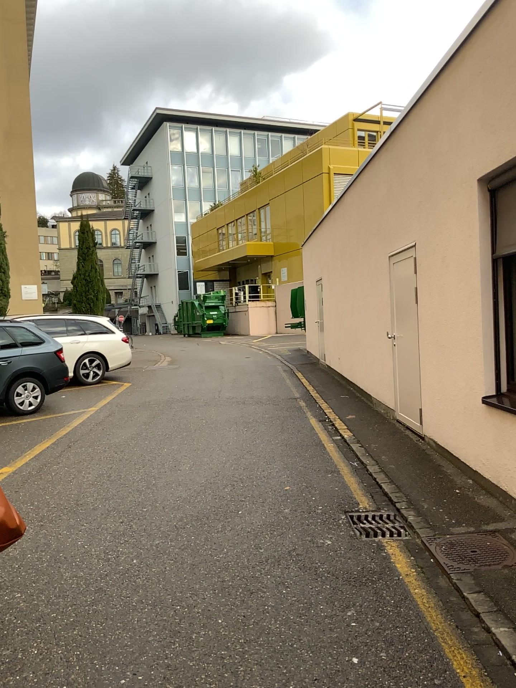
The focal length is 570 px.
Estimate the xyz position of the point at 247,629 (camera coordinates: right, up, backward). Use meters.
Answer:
(-0.05, -1.44, -2.81)

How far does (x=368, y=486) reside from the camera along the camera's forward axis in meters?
4.84

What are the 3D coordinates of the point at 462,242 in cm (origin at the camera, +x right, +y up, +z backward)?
(167, 77, -465)

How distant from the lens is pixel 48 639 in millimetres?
2744

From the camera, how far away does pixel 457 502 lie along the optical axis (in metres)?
4.33

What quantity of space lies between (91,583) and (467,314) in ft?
11.1

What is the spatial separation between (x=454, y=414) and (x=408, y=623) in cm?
246

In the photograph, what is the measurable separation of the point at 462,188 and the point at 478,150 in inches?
14.2

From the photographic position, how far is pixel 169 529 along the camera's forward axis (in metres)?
4.02

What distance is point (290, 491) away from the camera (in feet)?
15.6

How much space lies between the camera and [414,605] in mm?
3006

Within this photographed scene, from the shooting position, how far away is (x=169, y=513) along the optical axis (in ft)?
14.2

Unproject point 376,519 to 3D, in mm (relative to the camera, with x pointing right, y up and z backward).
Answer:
(870, -1327, -4160)

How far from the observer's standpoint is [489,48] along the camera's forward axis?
13.3 feet

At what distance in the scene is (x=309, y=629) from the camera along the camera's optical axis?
2.80 meters

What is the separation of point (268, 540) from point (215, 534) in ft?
1.24

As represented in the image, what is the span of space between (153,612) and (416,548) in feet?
5.61
